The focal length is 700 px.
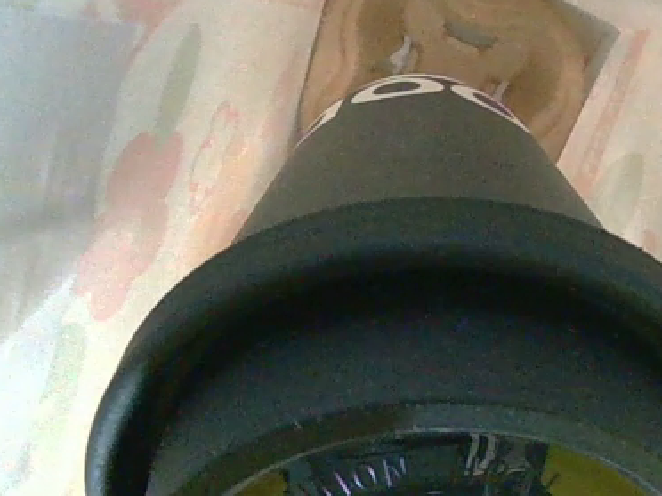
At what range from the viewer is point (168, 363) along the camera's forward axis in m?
0.078

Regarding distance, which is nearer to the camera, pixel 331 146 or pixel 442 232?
pixel 442 232

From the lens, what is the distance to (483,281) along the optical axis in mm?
71

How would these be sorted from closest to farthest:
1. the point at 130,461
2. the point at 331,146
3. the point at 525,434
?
the point at 525,434, the point at 130,461, the point at 331,146

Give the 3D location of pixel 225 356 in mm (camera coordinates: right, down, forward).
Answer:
(-11, 12, 77)

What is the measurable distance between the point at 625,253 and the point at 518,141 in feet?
0.164

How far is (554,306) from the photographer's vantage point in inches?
2.79

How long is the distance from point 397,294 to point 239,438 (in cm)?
2.1

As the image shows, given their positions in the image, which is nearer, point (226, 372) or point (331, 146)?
point (226, 372)

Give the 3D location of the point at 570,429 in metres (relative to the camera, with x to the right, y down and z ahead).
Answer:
(0.022, 0.017, 0.061)

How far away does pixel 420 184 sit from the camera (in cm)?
9.1

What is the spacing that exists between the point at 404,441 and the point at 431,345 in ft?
0.034

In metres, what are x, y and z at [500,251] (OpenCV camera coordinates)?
(0.017, 0.000, 0.068)

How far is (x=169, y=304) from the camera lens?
0.077 meters

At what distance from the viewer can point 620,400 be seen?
65mm

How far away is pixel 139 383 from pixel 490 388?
3.9 centimetres

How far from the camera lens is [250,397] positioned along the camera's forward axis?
0.070m

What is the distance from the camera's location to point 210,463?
0.222ft

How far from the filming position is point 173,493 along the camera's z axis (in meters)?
0.070

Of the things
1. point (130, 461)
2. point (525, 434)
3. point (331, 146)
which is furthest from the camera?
point (331, 146)
